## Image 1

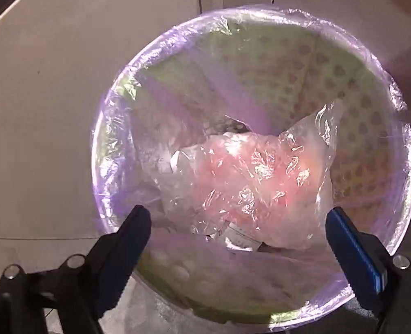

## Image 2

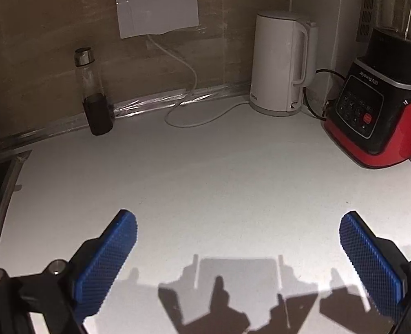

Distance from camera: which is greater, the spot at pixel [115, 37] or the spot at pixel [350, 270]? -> Of the spot at pixel [115, 37] and the spot at pixel [350, 270], the more remote from the camera is the spot at pixel [115, 37].
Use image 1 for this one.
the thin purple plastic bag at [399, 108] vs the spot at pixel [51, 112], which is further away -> Seen from the camera, of the thin purple plastic bag at [399, 108] and the spot at pixel [51, 112] the further one is the spot at pixel [51, 112].
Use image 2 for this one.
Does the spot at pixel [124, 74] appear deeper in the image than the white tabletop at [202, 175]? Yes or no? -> Yes.
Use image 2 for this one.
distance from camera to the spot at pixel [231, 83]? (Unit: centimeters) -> From the lens, the spot at pixel [231, 83] is about 69.9 cm away.
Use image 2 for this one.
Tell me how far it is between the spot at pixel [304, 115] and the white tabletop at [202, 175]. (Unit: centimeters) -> The spot at pixel [304, 115] and the white tabletop at [202, 175] sit about 32.9 cm from each other.
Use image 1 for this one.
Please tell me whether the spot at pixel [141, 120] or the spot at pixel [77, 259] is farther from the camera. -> From the camera's viewpoint, the farther of the spot at pixel [141, 120] and the spot at pixel [77, 259] is the spot at pixel [141, 120].
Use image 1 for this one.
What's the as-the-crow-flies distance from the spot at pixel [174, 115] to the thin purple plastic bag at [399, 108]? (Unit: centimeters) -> The distance of the spot at pixel [174, 115] from the thin purple plastic bag at [399, 108] is about 22.1 cm.
